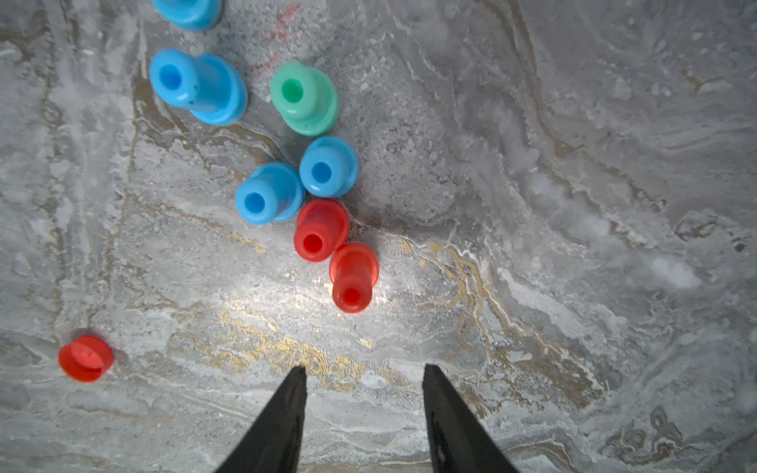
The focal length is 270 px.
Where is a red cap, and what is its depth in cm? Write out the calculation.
Position in the image: (85, 357)
Opposite edges: (71, 343), (101, 374)
Size in pixels = √((101 − 71)² + (374 − 343)²) = 43 px
Physical size ≈ 2.5 cm
Distance = focal length × physical size / size in pixels = 270 × 2.5 / 43 = 15.7 cm
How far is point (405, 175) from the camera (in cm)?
13.7
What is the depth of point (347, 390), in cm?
17.3
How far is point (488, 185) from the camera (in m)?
0.138
